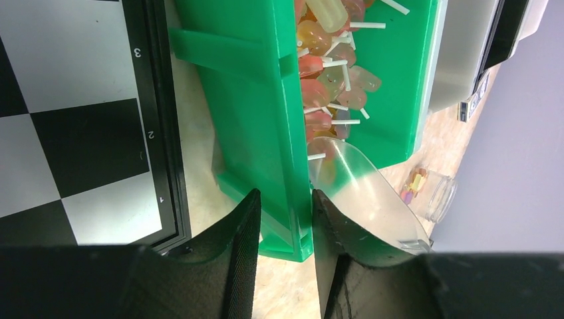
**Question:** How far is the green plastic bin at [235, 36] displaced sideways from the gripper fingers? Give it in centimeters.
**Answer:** 1.8 centimeters left

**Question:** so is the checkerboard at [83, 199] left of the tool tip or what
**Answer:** yes

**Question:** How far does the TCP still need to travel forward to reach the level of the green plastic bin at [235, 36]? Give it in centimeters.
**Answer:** 1.7 centimeters

